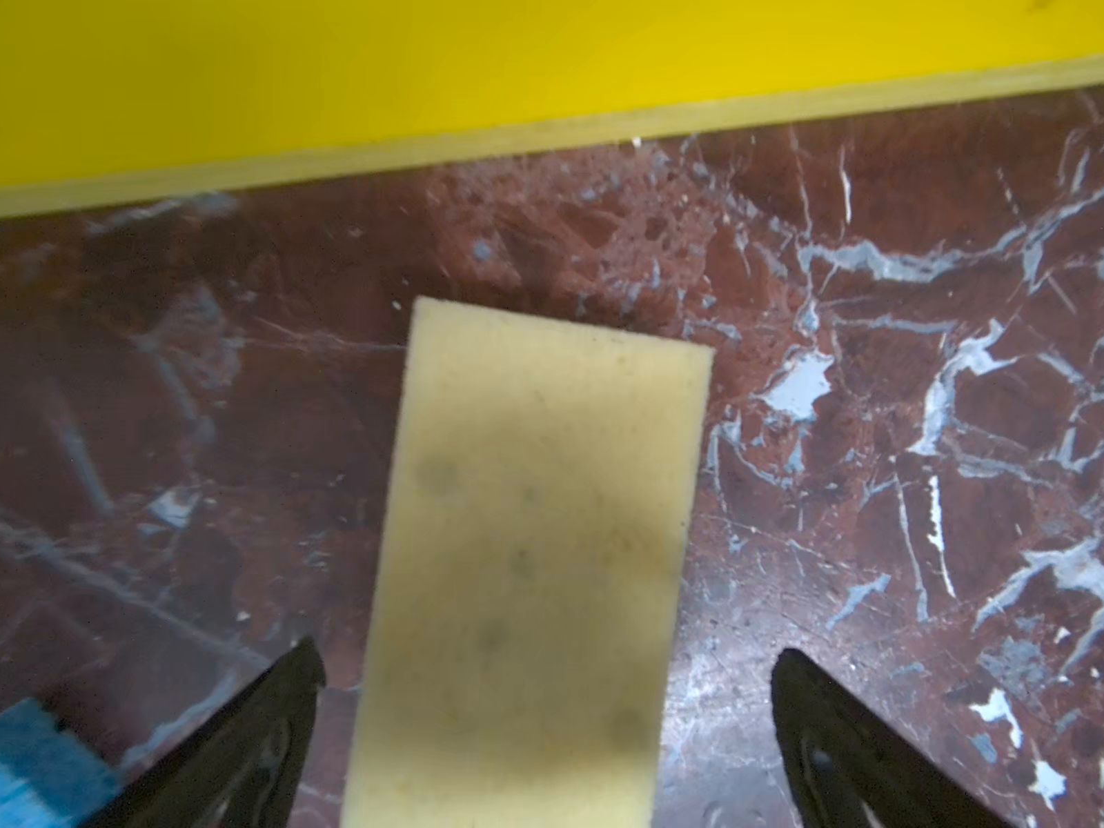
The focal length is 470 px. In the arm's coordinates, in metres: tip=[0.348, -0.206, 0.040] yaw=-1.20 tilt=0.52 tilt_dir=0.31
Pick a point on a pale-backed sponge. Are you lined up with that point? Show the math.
Pale-backed sponge: at (542, 487)
Where the gripper would land: (536, 657)
Gap right in the image ≈ 0.002 m
Gap up in the image ≈ 0.036 m
Image right, in the arm's axes = (cos(yaw), sin(yaw)) = (cos(-1.20), sin(-1.20)) = (0.362, -0.932)
Image up, in the arm's axes = (-sin(yaw), cos(yaw)) = (0.932, 0.362)
Move = gap right × image right + gap up × image up = 0.002 × (0.362, -0.932) + 0.036 × (0.932, 0.362) = (0.034, 0.011) m
Goal = tip + move = (0.348, -0.206) + (0.034, 0.011) = (0.382, -0.195) m
Distance to move = √(0.034² + 0.011²) = 0.036 m
Lined up (within 0.02 m)? 0.036 ≥ 0.02, so no
